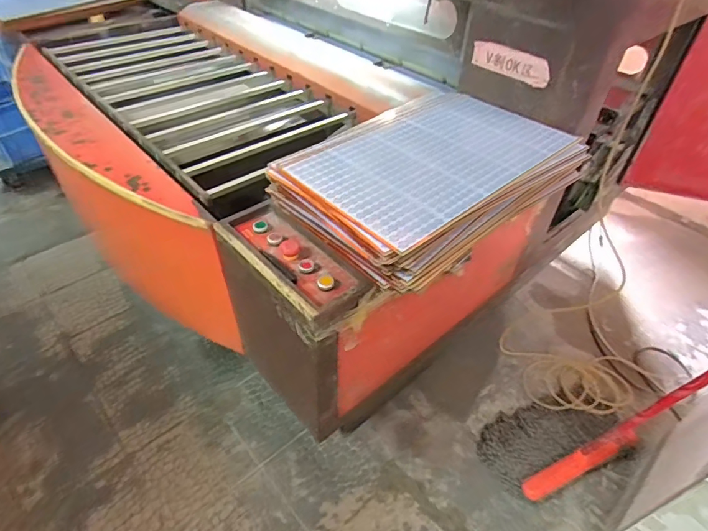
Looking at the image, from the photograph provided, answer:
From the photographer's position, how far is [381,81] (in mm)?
1386

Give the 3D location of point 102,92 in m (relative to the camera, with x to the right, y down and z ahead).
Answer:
(-0.834, -0.574, 1.454)

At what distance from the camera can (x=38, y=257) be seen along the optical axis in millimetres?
1808

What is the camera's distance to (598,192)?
4.647 ft

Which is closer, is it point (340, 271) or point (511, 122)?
point (340, 271)

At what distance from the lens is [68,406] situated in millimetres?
1552

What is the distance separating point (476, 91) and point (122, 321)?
162.6 cm

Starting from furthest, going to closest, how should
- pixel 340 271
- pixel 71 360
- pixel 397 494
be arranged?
pixel 71 360, pixel 397 494, pixel 340 271

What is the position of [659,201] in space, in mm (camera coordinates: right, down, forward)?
(1650, -345, 2372)

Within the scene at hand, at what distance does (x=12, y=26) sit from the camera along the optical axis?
1.62 metres

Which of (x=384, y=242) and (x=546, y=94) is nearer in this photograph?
(x=384, y=242)

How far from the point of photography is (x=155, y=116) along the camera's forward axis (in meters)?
1.47

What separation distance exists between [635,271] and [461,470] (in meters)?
1.34

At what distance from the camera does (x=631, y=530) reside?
1128mm

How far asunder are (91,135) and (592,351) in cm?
194.6

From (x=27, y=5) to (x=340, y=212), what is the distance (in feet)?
7.65

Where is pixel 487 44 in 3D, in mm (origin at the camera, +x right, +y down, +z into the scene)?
(319, -529, 1050)

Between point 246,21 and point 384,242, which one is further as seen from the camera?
point 246,21

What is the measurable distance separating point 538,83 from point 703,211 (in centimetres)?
178.5

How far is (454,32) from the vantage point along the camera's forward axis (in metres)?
1.22

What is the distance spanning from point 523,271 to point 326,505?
3.347 feet

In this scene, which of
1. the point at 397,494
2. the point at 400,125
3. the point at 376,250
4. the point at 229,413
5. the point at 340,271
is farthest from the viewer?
the point at 229,413

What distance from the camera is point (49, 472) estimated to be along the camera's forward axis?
143.4cm
